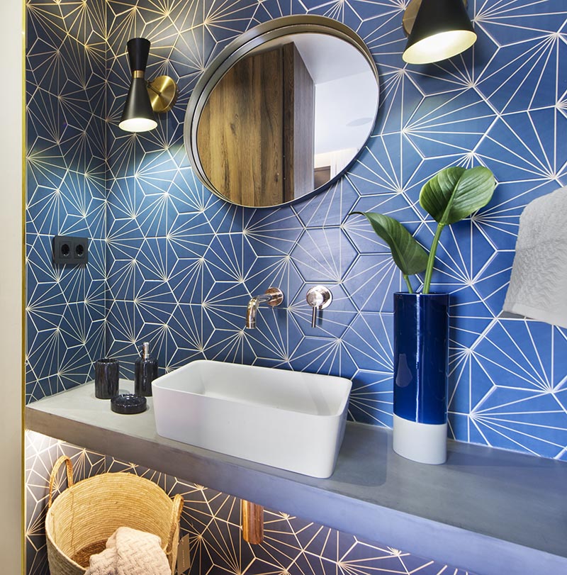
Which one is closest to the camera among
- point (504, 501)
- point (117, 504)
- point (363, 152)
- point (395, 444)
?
point (504, 501)

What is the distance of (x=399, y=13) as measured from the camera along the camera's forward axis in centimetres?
95

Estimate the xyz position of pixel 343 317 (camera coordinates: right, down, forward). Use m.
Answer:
(0.18, 0.09, 1.02)

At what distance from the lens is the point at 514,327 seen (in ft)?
2.78

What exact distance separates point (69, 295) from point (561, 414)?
1517 mm

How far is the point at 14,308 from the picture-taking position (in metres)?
0.32

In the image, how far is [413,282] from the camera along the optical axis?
3.09 ft

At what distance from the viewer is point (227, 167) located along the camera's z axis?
3.88 feet

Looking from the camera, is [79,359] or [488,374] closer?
[488,374]

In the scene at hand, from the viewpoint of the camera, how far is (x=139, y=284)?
133 centimetres

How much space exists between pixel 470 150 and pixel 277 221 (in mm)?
565

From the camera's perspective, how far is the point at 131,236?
1.34m

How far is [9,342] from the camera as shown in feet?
1.03

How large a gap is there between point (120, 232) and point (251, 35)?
2.76 ft

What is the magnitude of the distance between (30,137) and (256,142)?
2.38 feet

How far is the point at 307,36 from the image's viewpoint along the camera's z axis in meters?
1.08

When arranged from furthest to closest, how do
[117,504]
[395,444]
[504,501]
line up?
[117,504] → [395,444] → [504,501]

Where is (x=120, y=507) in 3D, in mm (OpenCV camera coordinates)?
(-569, 769, 1209)

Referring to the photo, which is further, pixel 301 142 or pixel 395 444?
pixel 301 142

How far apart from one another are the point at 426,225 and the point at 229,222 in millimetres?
618

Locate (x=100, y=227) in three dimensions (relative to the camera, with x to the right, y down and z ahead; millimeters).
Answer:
(-726, -237, 1375)

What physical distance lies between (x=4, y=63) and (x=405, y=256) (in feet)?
2.54

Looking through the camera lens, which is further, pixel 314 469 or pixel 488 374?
pixel 488 374
